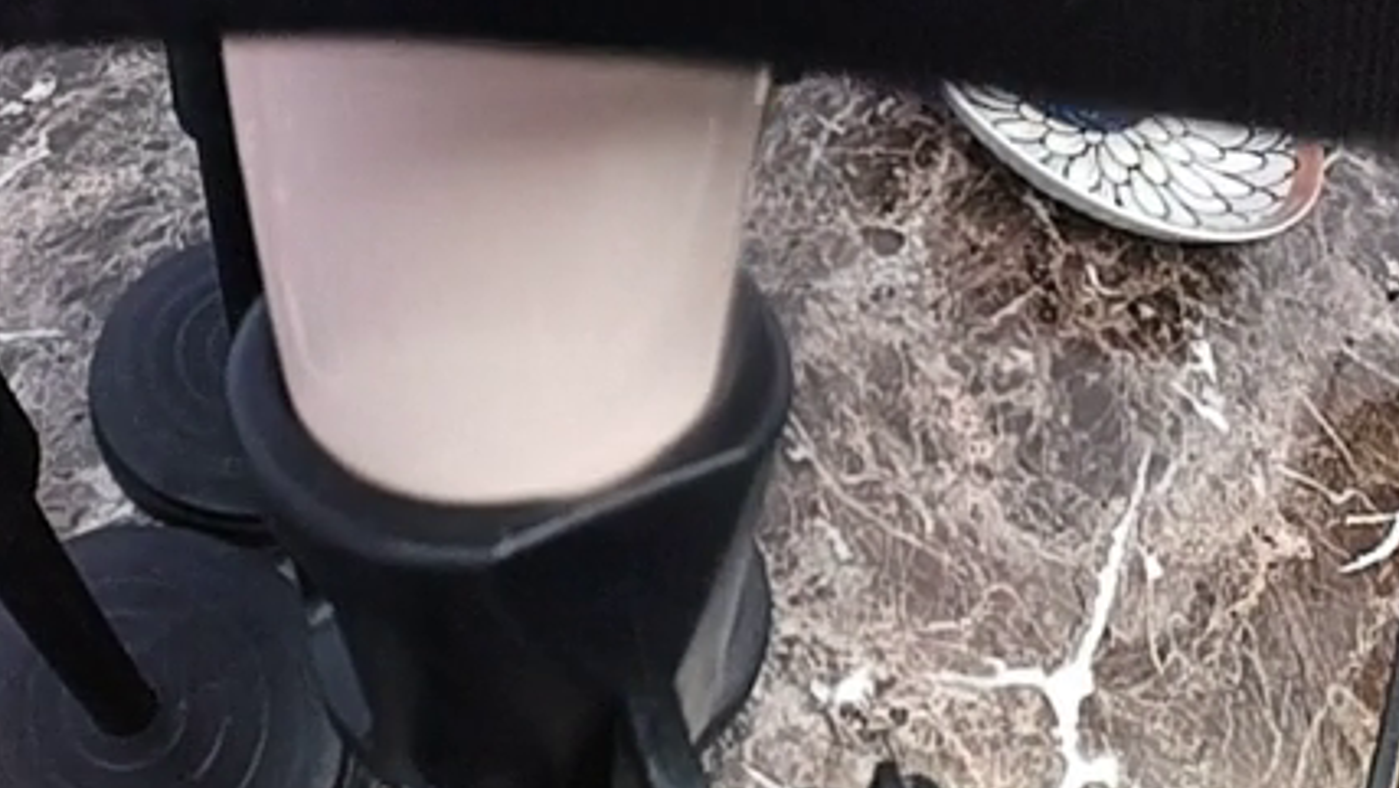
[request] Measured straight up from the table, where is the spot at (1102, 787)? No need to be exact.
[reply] around 0 centimeters
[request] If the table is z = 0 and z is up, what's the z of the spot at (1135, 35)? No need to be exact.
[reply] around 26 centimeters
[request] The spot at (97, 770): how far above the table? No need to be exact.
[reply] around 2 centimeters
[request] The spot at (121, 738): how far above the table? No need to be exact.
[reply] around 2 centimeters
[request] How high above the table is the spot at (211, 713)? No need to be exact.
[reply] around 2 centimeters
